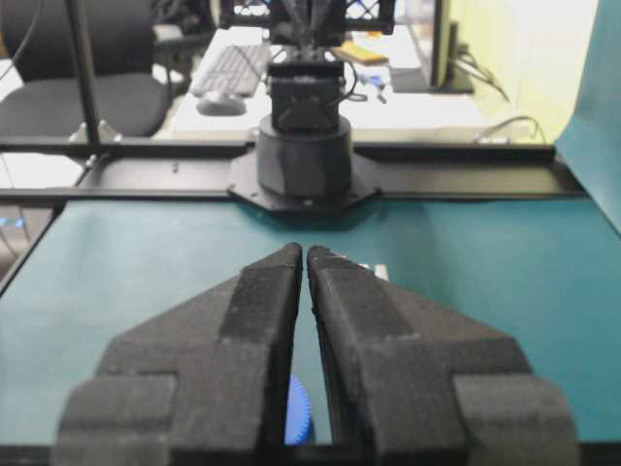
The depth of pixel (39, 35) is 2.117 m.
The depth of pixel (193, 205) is 0.703 m.
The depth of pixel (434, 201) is 0.716 m.
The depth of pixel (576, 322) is 0.527 m.
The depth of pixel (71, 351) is 0.490 m.
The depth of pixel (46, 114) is 1.915 m.
